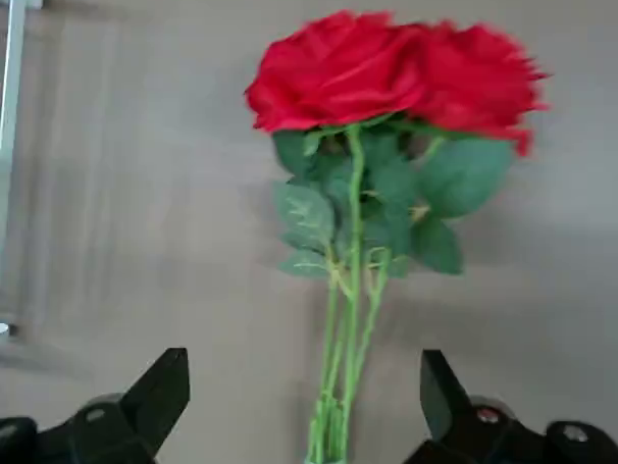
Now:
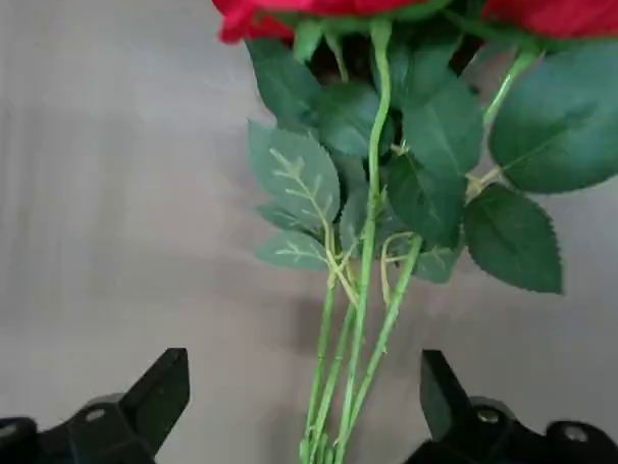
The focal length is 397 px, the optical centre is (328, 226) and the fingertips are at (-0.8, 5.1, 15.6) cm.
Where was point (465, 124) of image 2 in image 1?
[405, 178]
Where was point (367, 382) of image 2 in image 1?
[362, 351]
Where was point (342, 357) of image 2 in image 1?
[343, 338]
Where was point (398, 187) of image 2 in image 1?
[372, 216]
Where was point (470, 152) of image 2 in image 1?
[411, 195]
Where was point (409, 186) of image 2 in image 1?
[378, 216]
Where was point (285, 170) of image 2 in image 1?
[297, 210]
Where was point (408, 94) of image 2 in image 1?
[373, 160]
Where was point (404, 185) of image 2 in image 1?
[375, 215]
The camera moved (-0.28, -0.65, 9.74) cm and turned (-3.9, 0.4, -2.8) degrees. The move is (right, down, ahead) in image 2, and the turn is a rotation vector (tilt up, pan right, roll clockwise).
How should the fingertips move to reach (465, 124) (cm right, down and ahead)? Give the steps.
In image 1: (405, 178)
Lens distortion: small
Without the rotation = (405, 178) rotated by (3.9, -0.4, 2.8) degrees = (406, 154)
Disparity in x = 406 - 465 = -59 px
Pixels from centre = 406 - 328 = 78 px
Depth = (focal length · move right - pixels from centre · move ahead) / disparity = (397 · (-0.28) - 78 · 9.74) / (-59) = (-111.16 - 759.72) / (-59) = -870.88 / (-59) = 14.8 cm
Right of the camera = (x - centre x) · depth / focal length = (465 - 328) · 14.8 / 397 = 5.1 cm
Down from the camera = (y - centre y) · depth / focal length = (124 - 226) · 14.8 / 397 = -3.8 cm
Offset = (right, down, depth) - fingertips = (5.1, -3.8, 14.8) - (-0.8, 5.1, 15.6) = (5.9, -8.9, -0.8) cm
Would the fingertips close on that exact spot? no
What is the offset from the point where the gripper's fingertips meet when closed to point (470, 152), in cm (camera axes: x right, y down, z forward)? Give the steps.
In image 1: (411, 195)
Lens distortion: small
Without the rotation = (411, 195) rotated by (3.9, -0.4, 2.8) degrees = (411, 172)
Disparity in x = 411 - 470 = -59 px
Pixels from centre = 411 - 328 = 83 px
Depth = (focal length · move right - pixels from centre · move ahead) / disparity = (397 · (-0.28) - 83 · 9.74) / (-59) = (-111.16 - 808.42) / (-59) = -919.58 / (-59) = 15.6 cm
Right of the camera = (x - centre x) · depth / focal length = (470 - 328) · 15.6 / 397 = 5.6 cm
Down from the camera = (y - centre y) · depth / focal length = (152 - 226) · 15.6 / 397 = -2.9 cm
Offset = (right, down, depth) - fingertips = (5.6, -2.9, 15.6) - (-0.8, 5.1, 15.6) = (6.4, -8.0, 0.0) cm
Would the fingertips close on that exact spot? no
